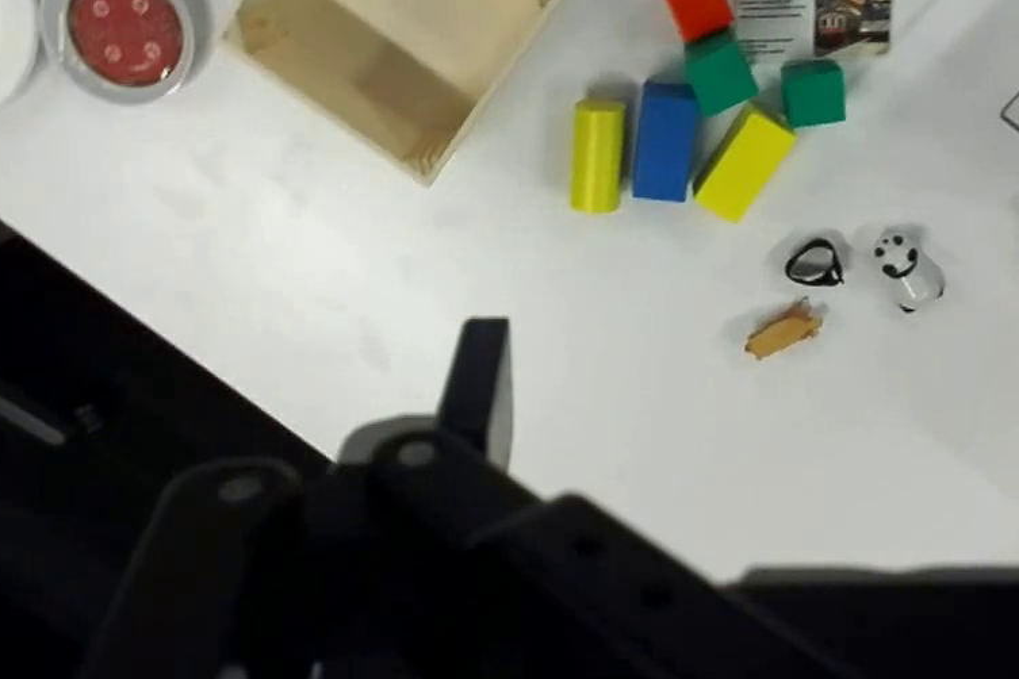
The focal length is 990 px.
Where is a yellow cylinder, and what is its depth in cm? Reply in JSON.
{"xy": [597, 157], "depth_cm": 54.4}
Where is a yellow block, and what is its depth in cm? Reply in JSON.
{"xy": [744, 164], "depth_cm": 54.1}
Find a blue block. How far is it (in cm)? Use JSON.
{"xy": [666, 141], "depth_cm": 53.7}
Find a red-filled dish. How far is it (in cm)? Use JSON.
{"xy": [126, 30], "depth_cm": 55.9}
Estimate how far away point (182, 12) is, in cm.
54.7
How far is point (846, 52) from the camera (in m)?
0.546
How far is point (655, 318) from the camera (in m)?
0.612
